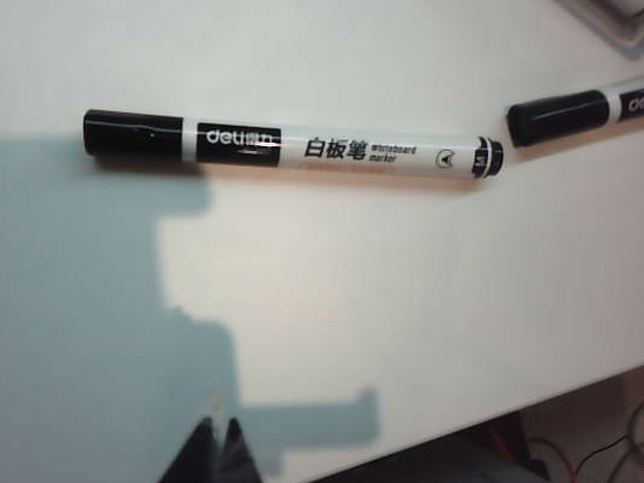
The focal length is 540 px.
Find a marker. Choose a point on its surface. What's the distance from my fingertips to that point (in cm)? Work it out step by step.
Where the fingertips would meet: at (217, 441), depth ≈ 9.5 cm
Marker: at (112, 132), depth ≈ 17.4 cm
Ahead = object depth - fingertip depth = 17.4 - 9.5 = 7.9 cm
Right of the fingertips ≈ -4.1 cm
Down from the fingertips ≈ -6.7 cm
Straight-line distance = sqrt(ahead^2 + right^2 + down^2) = sqrt(7.9^2 + (-4.1)^2 + (-6.7)^2) = 11.1 cm
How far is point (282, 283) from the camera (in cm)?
19.4
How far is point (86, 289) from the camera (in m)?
0.18
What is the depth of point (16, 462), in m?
0.18
